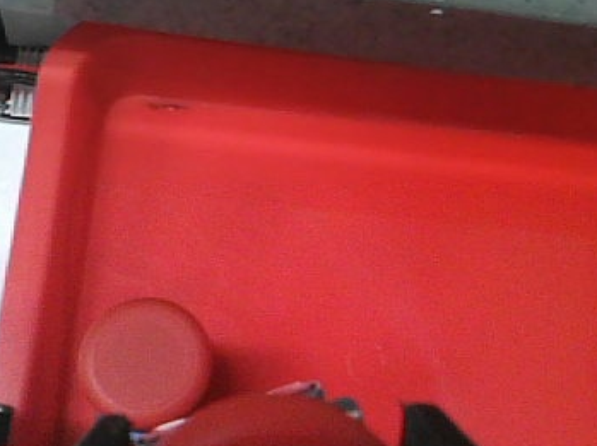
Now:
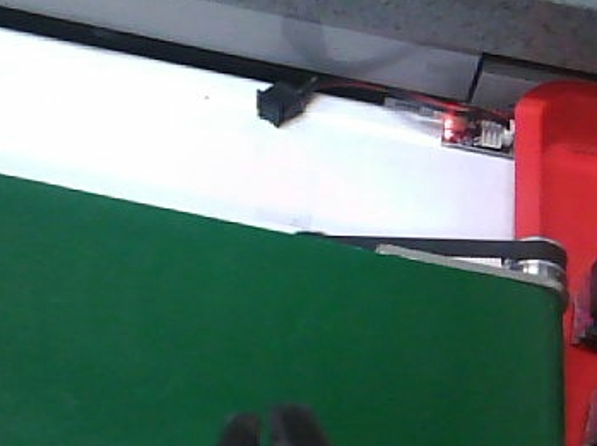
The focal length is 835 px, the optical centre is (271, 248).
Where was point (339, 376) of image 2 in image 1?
out of view
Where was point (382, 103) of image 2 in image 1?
out of view
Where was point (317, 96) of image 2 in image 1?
out of view
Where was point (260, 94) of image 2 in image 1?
out of view
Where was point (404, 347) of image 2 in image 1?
out of view
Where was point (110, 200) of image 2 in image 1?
out of view
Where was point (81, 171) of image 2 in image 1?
out of view
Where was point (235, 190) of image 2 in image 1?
out of view
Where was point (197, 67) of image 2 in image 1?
out of view
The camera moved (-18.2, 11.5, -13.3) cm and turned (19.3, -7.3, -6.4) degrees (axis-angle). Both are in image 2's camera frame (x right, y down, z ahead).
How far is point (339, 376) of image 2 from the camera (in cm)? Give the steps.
In image 1: out of view, so can't triangulate
Depth: about 31.0 cm
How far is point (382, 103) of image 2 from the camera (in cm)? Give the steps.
In image 1: out of view, so can't triangulate
Depth: about 51.5 cm
